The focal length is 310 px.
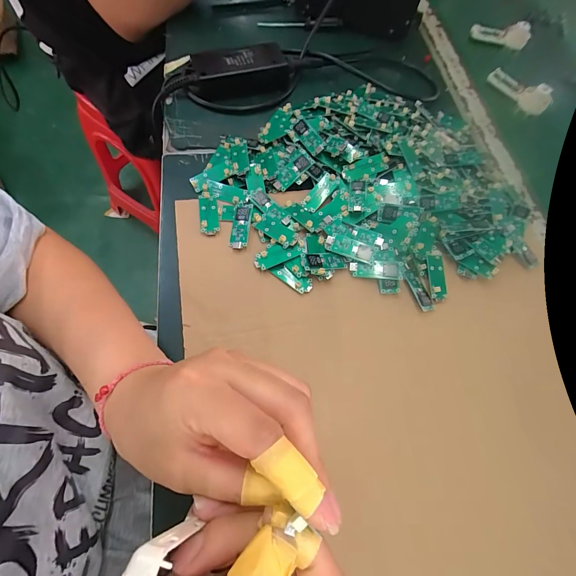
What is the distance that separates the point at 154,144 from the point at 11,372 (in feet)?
2.099

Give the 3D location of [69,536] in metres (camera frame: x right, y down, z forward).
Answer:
(-0.143, 0.163, 0.202)

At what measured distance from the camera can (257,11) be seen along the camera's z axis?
458 mm

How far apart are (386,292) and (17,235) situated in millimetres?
310

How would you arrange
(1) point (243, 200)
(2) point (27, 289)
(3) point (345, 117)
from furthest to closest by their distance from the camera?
1. (3) point (345, 117)
2. (1) point (243, 200)
3. (2) point (27, 289)

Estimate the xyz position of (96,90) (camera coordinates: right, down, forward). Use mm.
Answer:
(-389, -401, 626)

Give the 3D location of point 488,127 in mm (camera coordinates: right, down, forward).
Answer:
(276, -220, 423)

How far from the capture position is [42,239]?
0.845 ft

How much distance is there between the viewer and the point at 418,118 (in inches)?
15.47

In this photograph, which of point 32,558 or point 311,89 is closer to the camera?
point 32,558

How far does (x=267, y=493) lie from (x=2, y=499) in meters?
0.151

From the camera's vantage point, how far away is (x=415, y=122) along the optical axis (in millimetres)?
384

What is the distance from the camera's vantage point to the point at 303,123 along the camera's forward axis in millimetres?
348

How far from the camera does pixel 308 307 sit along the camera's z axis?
29.5cm

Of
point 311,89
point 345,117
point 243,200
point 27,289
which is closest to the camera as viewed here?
point 27,289

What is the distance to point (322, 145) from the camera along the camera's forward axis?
34.3 centimetres

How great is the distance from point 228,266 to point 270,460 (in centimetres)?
21.0

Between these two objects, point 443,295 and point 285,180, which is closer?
point 443,295

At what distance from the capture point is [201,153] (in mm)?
356

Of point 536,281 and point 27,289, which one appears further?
point 536,281

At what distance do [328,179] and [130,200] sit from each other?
851mm

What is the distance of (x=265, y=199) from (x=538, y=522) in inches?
15.63

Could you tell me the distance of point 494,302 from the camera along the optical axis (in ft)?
1.047
